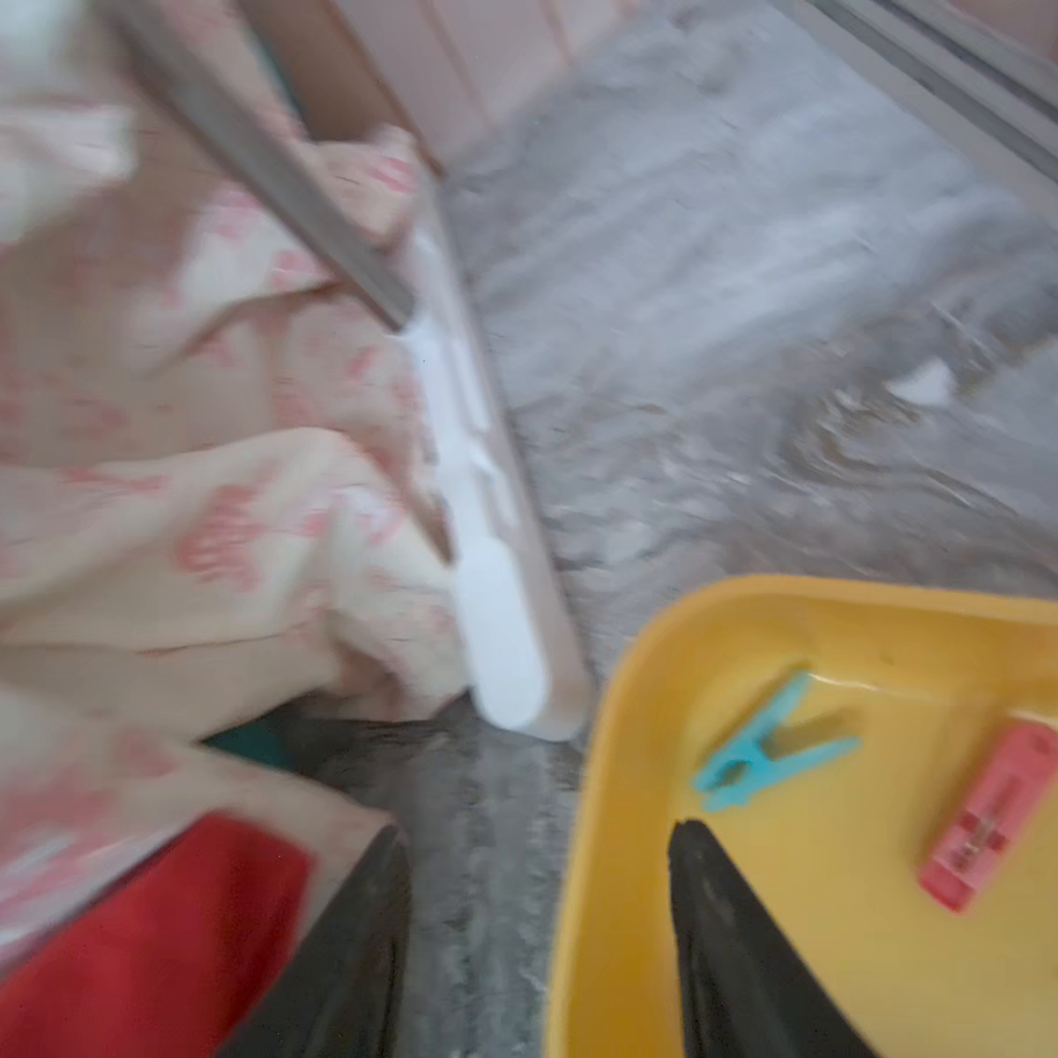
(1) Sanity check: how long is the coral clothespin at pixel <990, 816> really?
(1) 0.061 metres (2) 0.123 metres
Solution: 1
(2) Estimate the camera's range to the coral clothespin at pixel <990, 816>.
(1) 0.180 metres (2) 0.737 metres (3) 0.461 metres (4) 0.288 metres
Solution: 1
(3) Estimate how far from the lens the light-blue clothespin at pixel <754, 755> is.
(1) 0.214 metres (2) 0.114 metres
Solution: 1
